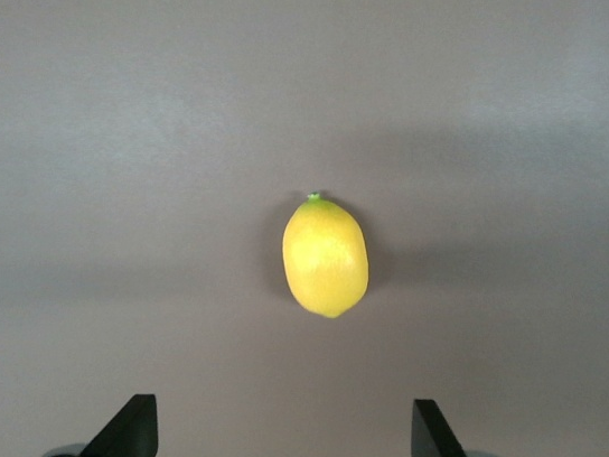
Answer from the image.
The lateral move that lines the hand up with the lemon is 1.7cm to the right.
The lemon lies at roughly 29.9cm from the camera.
